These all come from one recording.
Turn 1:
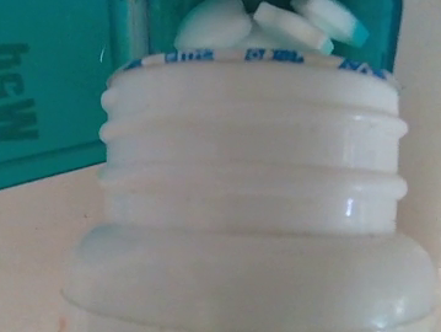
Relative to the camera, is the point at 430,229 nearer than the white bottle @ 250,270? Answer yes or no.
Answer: no
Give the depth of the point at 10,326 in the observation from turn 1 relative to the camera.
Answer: 0.134 metres
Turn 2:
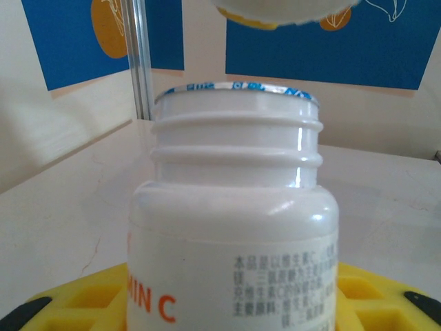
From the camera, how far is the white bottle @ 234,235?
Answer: 0.045 metres
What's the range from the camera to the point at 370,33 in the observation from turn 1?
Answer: 0.072 metres
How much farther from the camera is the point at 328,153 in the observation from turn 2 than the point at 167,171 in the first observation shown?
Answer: 0.514 metres
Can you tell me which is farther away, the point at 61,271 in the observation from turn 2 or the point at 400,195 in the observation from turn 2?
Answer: the point at 400,195 in the observation from turn 2
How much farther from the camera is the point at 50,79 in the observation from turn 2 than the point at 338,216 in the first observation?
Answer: 0.440 metres
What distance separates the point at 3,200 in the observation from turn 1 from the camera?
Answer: 0.120 metres
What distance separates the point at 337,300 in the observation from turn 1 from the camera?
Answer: 0.048 metres
